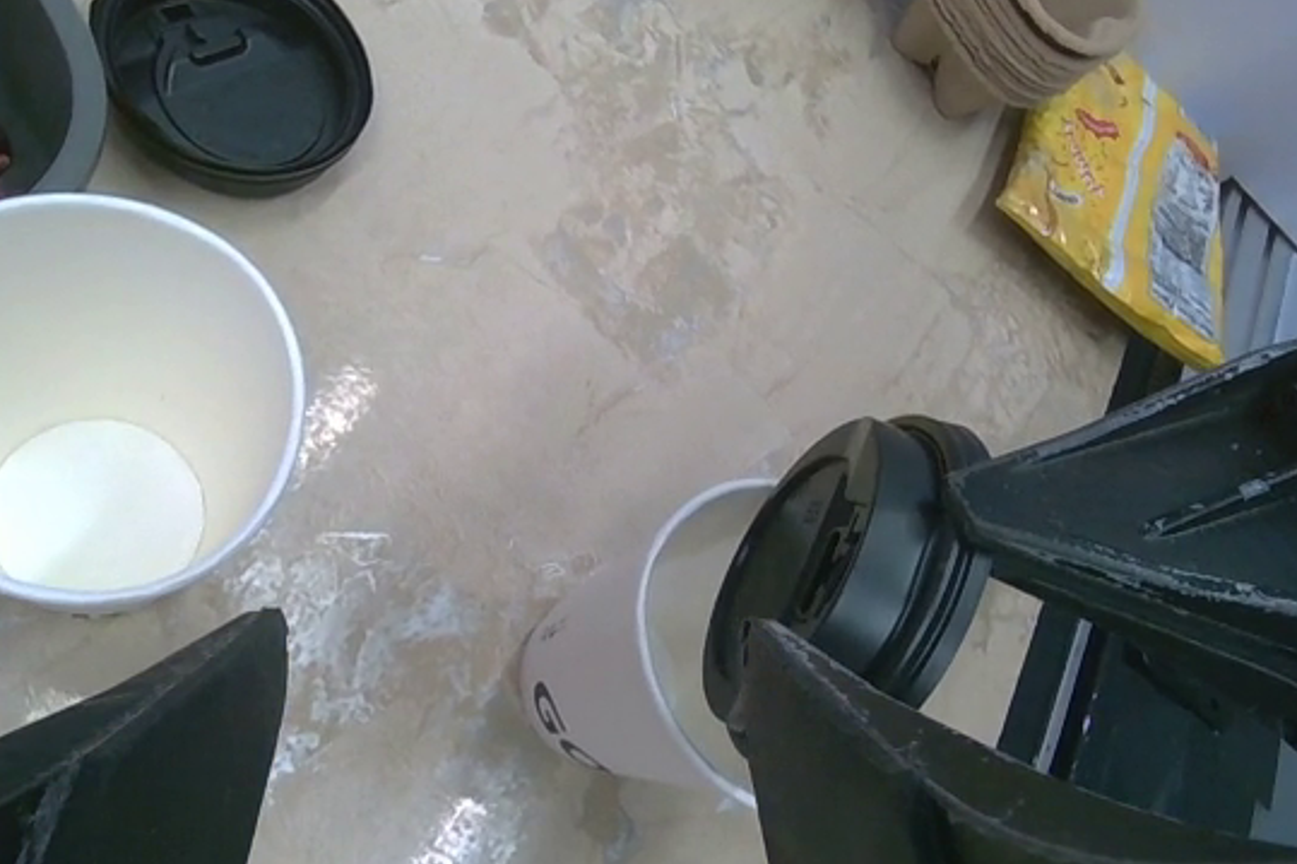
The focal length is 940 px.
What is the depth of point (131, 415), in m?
0.288
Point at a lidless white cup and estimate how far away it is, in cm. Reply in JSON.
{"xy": [73, 376], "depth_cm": 26.1}
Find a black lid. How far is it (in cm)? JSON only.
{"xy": [234, 63], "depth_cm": 33.1}
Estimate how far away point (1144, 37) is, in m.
0.603
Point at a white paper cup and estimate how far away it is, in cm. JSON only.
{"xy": [612, 660], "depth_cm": 25.1}
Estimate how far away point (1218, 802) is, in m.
0.456
